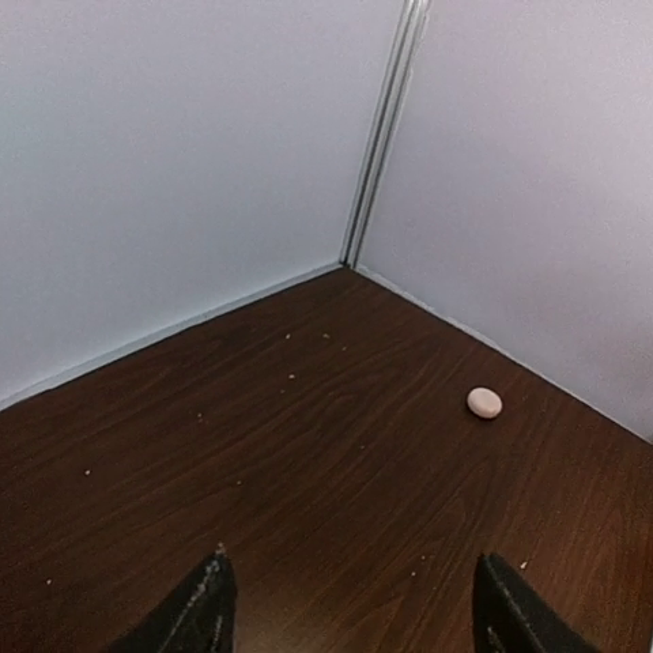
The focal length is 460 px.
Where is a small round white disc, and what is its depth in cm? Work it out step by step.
Pixel: (483, 402)
Opposite edges: (472, 390), (497, 415)
Size in pixels = √((497 - 472)² + (415 - 390)²) = 35 px
Actual size ≈ 4.9 cm
Depth = focal length · actual size / size in pixels = 460 · 4.9 / 35 = 64.4 cm
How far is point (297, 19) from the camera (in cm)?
50.9
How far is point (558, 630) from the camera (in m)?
0.060
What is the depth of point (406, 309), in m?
0.799
